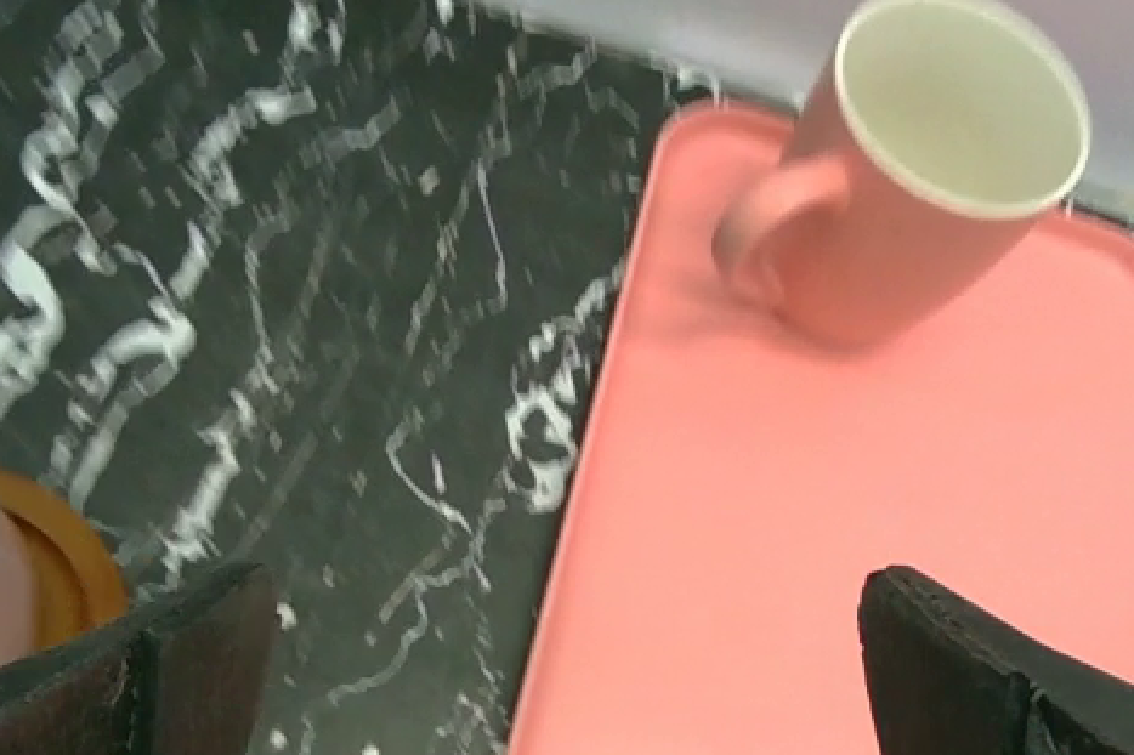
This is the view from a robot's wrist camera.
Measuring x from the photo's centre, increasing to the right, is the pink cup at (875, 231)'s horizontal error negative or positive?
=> Positive
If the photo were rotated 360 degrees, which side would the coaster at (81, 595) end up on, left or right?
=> Left
